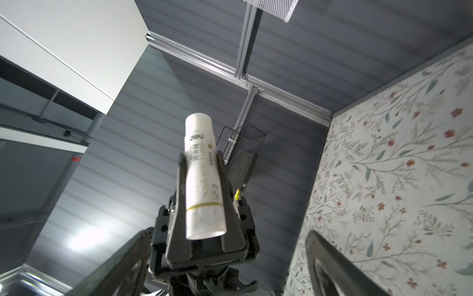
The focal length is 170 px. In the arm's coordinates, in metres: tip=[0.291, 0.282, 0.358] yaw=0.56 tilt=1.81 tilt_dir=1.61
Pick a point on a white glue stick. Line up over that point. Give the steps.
White glue stick: pixel (206, 225)
Where the gripper would land: (226, 239)
Error right in the picture ≈ 0.000 m
Error up in the picture ≈ 0.002 m
Picture right, in the arm's axes = (cos(yaw), sin(yaw)) = (cos(0.56), sin(0.56)) = (0.847, 0.531)
Picture up, in the arm's axes = (-sin(yaw), cos(yaw)) = (-0.531, 0.847)
Move = error right × picture right + error up × picture up = 0.000 × (0.847, 0.531) + 0.002 × (-0.531, 0.847) = (-0.001, 0.002) m
New position = tip + move = (0.291, 0.282) + (-0.001, 0.002) = (0.290, 0.284) m
Distance to move = √((-0.001)² + 0.002²) = 0.002 m
Lined up before the move (within 0.02 m)? 0.002 < 0.02, so yes
